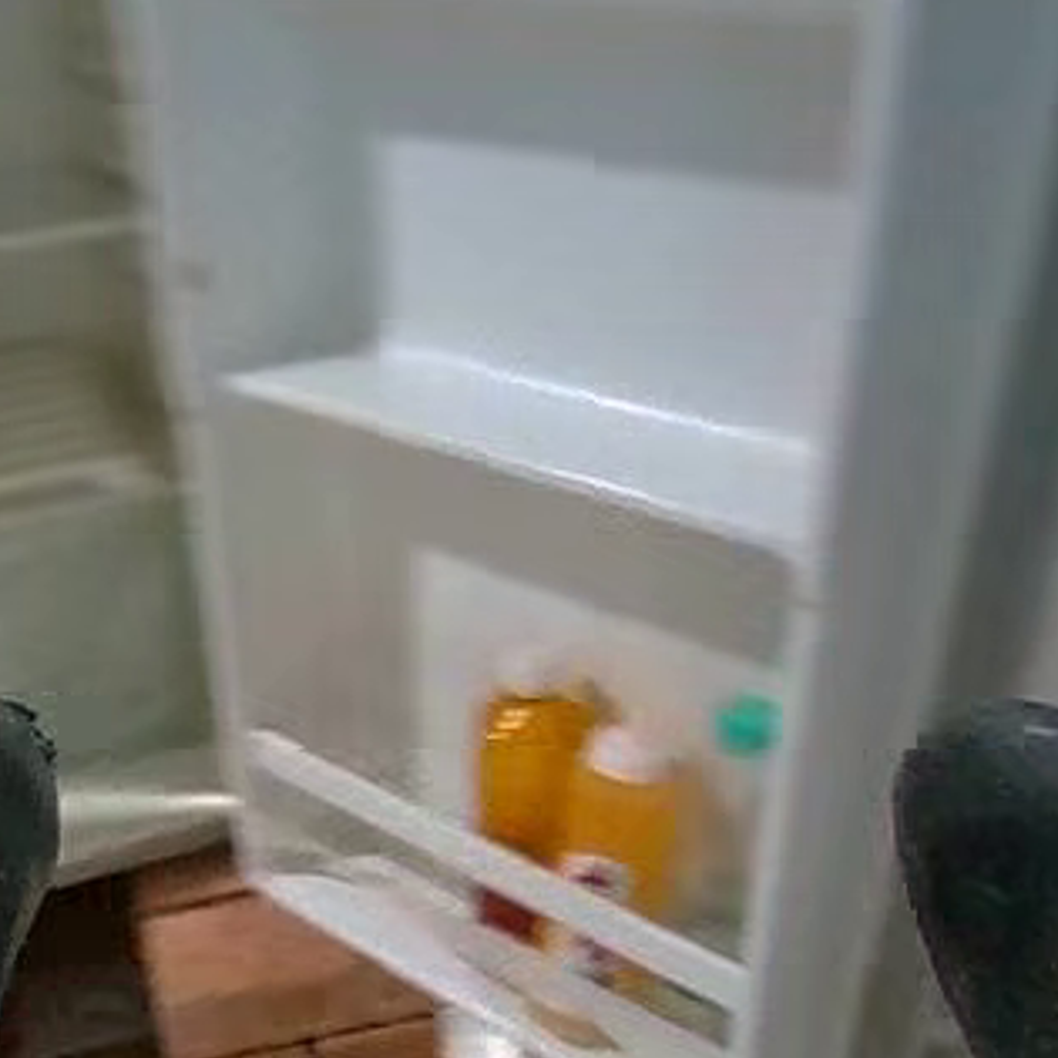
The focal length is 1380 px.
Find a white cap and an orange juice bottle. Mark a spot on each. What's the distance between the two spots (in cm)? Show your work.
White cap: pixel (623, 754), depth ≈ 66.0 cm
Orange juice bottle: pixel (539, 720), depth ≈ 69.1 cm
Offset across the image ≈ 4.0 cm
Depth offset = 69.1 − 66.0 = 3.1 cm
Distance = √(offset across the image² + depth offset²) = √(4.0² + 3.1²) = 5.1 cm
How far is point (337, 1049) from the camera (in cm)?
95.6
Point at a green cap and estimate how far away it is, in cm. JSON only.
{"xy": [750, 720], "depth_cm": 61.4}
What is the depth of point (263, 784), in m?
0.821
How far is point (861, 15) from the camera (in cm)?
44.4
